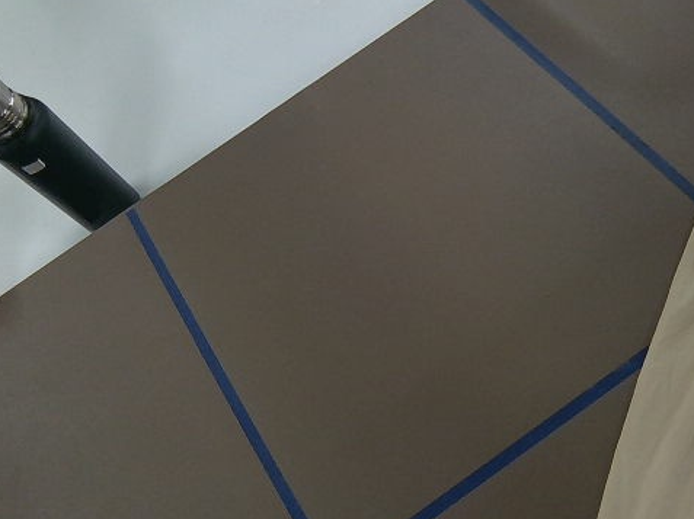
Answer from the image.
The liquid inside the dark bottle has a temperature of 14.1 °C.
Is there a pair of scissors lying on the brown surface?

No, there is not.

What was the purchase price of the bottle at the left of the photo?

The purchase price of the bottle cannot be determined from the photo.

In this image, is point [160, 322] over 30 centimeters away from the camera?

yes

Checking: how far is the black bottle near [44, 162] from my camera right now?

Roughly 66.5 centimeters.

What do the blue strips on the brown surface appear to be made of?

Adhesive tape.

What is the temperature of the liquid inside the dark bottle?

14.1 °C.

